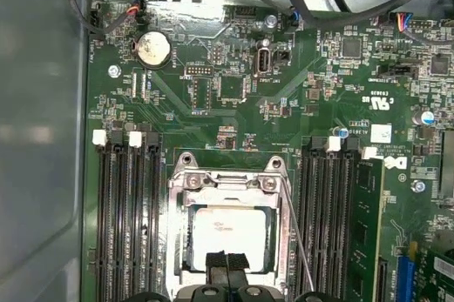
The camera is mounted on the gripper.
**If the robot picked up the cpu, which horizontal direction would it need to carry it to reach the round coin battery?**
left

**Is the square socket found to the left or right of the round coin battery in this wrist-cam image?**
right

**Looking at the frame, which way is the cpu from the square socket, up or down?**
down

**is the round coin battery narrow enough for a gripper opening of 0.053 m? Answer yes or no.**
yes

**Up or down: where is the round coin battery in the image relative to the cpu?**
up

